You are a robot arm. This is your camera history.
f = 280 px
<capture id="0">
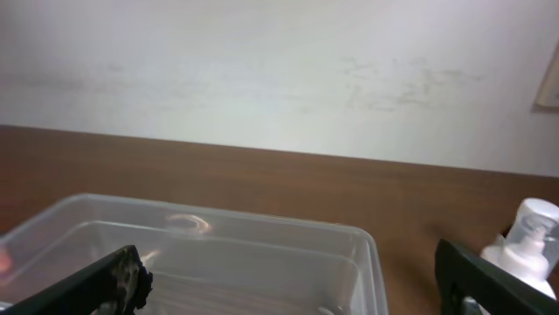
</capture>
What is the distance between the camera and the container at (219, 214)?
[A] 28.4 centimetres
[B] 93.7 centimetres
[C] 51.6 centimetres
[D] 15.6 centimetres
A

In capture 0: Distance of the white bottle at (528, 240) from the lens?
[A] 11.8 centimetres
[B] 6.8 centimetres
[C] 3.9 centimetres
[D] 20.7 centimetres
D

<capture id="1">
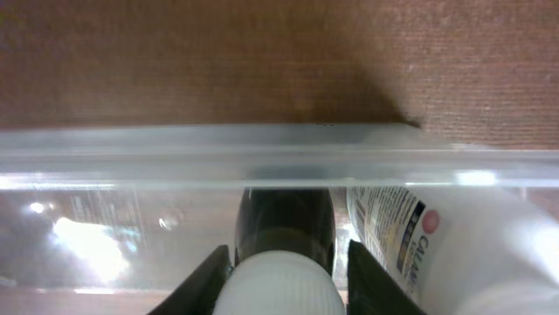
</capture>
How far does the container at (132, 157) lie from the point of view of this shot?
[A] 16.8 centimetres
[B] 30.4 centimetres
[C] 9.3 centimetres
A

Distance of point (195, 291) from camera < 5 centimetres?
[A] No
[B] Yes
A

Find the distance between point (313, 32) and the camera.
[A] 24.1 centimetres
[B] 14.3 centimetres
B

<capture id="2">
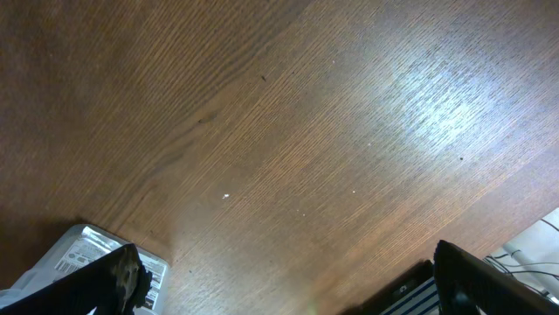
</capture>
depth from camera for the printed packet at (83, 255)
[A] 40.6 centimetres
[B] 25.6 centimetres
B

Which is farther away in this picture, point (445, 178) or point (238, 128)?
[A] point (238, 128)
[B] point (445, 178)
B

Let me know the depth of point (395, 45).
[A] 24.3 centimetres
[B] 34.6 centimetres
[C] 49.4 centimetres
A

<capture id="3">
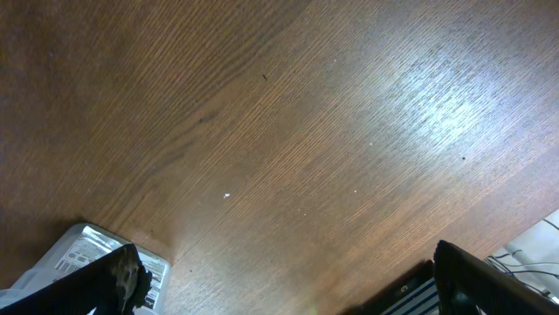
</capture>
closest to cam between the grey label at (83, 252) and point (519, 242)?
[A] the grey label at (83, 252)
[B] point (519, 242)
A

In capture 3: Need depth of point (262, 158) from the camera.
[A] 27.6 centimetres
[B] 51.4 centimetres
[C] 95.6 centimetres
A

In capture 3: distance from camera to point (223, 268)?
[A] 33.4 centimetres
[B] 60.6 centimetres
A

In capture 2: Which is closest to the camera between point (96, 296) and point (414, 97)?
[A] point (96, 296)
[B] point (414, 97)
A

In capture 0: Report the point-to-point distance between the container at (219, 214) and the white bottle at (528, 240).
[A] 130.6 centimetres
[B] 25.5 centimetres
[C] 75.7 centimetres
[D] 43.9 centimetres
B

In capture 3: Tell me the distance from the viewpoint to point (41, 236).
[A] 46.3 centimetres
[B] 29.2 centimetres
B

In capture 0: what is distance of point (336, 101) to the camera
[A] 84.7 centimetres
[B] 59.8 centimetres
B

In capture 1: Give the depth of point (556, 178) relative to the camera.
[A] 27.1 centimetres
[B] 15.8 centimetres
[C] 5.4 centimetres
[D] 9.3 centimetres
B

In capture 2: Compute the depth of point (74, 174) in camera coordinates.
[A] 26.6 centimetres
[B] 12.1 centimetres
A

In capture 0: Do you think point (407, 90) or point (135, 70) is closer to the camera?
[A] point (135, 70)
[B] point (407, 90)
B

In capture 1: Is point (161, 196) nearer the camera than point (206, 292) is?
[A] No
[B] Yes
A

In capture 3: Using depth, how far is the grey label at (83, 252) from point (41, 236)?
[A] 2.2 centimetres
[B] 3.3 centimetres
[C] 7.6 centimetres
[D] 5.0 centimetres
C

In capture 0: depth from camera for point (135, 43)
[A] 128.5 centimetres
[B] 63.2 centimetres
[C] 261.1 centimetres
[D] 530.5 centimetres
B

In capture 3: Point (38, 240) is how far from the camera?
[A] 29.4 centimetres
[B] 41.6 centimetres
A

